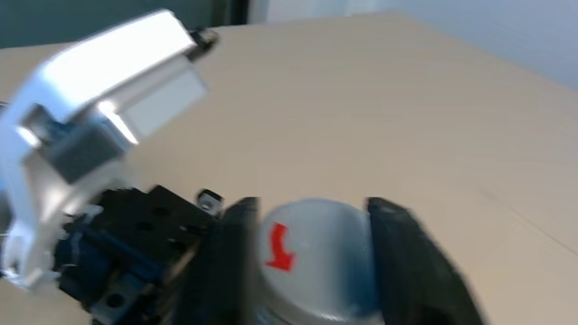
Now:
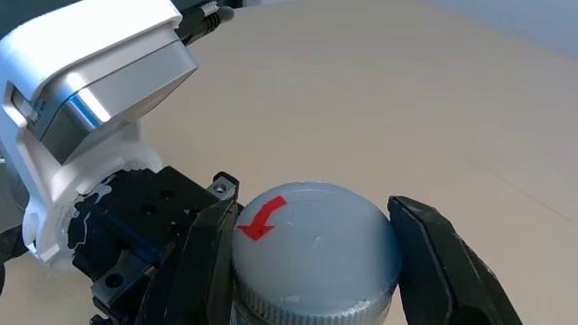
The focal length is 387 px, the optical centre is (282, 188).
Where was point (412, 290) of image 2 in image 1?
on the gripper
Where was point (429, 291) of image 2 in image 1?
on the gripper
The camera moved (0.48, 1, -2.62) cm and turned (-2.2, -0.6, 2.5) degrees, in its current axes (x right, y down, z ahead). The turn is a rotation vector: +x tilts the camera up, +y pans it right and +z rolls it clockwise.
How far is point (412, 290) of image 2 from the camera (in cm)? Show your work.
Match in image 1: it moves with the camera, so can't triangulate
Depth by eye ~ 10.7 cm
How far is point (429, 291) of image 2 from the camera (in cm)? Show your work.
Match in image 1: it moves with the camera, so can't triangulate
Depth by eye ~ 9.4 cm
